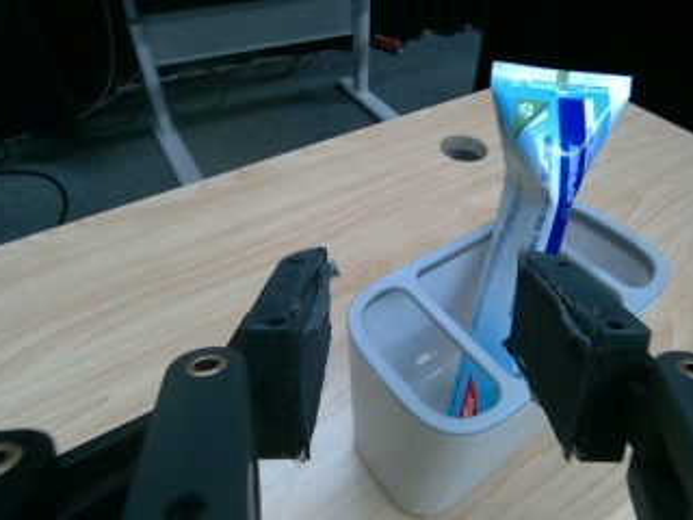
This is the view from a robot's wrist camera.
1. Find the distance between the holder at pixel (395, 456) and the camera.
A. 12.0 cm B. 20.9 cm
B.
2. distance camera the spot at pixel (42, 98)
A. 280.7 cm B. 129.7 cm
B.
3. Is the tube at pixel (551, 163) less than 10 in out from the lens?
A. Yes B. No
A.
